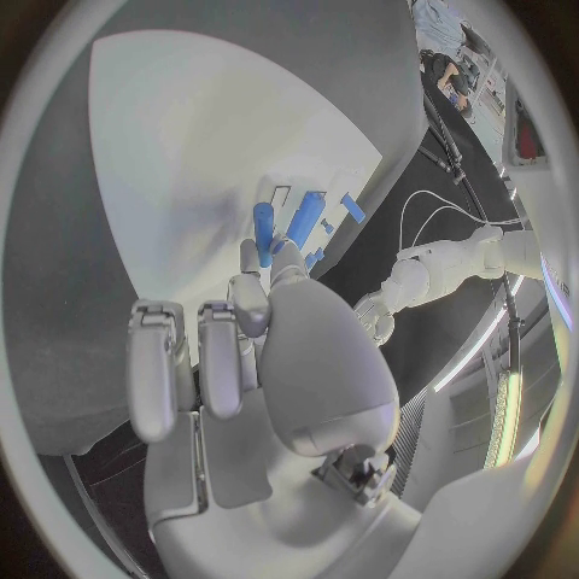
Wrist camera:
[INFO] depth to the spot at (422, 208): 48.3 centimetres
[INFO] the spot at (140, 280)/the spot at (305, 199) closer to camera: The spot at (140, 280)
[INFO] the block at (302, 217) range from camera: 15.4 centimetres
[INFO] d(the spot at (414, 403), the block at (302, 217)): 205.6 centimetres
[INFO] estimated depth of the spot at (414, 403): 125.9 centimetres
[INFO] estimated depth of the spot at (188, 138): 6.0 centimetres
